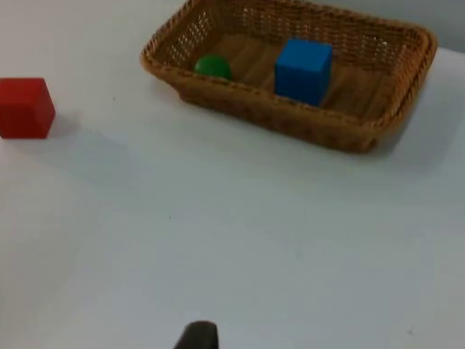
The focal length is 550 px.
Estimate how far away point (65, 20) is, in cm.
78.2
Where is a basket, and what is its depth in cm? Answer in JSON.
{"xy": [237, 22], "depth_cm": 70.8}
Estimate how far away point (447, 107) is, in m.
0.631
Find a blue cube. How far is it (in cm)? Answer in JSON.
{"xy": [303, 63], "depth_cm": 57.8}
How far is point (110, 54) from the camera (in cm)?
72.2
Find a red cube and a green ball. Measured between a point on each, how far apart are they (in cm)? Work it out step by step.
Red cube: pixel (21, 109), depth ≈ 57.9 cm
Green ball: pixel (210, 65), depth ≈ 60.7 cm
Offset across the image ≈ 20.0 cm
Depth offset = 60.7 − 57.9 = 2.8 cm
Total distance = √(offset across the image² + depth offset²) = √(20.0² + 2.8²) = 20.2 cm
